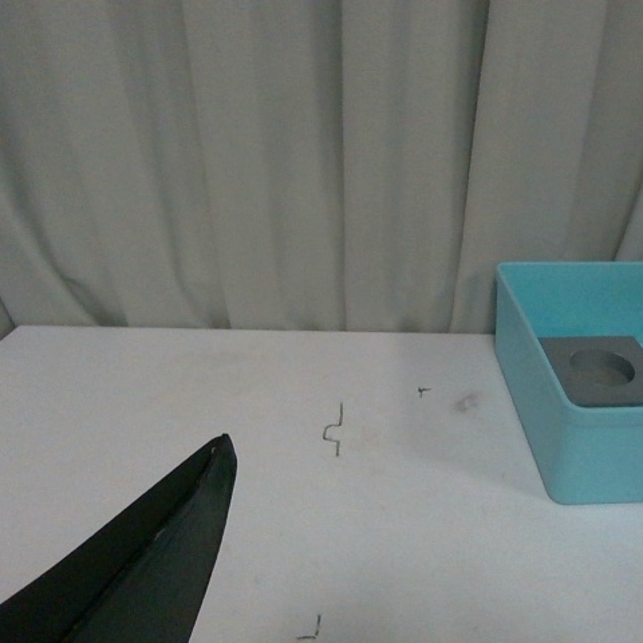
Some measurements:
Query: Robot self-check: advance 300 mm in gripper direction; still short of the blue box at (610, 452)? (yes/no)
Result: No
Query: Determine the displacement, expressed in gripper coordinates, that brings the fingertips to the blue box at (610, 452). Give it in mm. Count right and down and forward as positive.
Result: [143, 191, 202]
